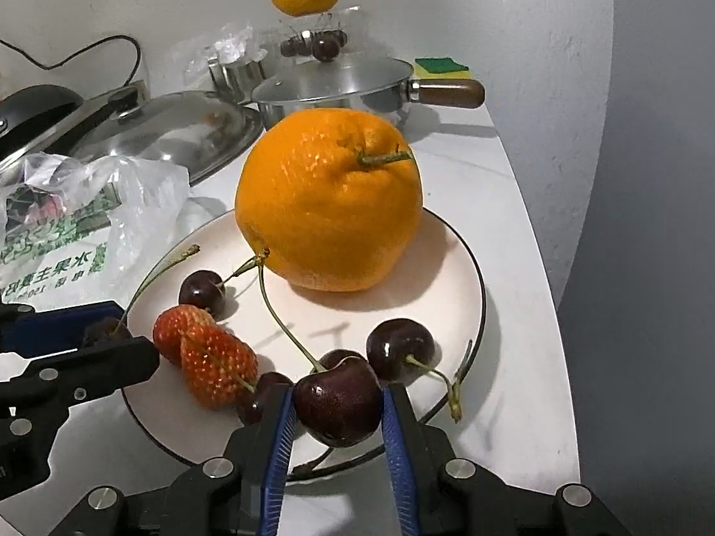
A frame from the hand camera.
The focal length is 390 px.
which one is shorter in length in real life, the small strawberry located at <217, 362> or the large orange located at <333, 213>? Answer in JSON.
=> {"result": "small strawberry"}
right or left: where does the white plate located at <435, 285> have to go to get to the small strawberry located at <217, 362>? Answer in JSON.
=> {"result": "left"}
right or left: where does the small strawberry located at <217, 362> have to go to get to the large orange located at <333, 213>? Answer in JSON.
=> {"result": "right"}
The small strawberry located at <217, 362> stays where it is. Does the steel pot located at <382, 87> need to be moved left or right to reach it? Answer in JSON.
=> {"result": "left"}
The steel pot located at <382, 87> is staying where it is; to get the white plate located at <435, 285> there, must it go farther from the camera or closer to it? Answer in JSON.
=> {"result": "farther"}
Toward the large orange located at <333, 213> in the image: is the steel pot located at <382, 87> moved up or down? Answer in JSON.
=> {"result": "down"}
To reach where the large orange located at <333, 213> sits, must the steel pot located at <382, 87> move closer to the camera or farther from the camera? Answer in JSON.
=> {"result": "closer"}
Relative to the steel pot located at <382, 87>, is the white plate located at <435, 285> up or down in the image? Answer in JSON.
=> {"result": "down"}
